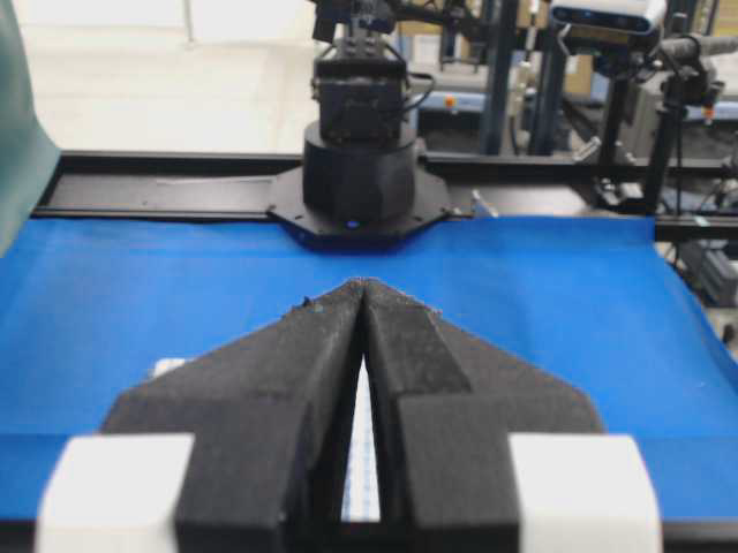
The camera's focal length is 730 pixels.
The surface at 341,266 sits 72.5 cm from the camera.
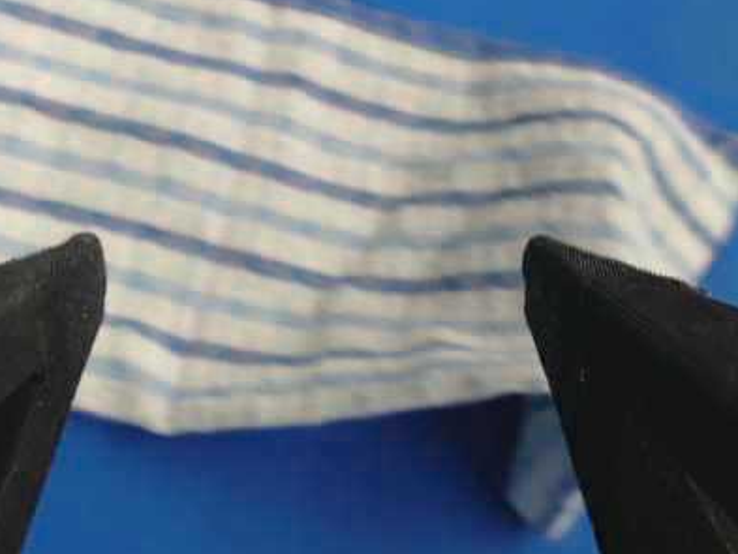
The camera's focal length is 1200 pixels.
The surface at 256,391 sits 29.3 cm from the camera.
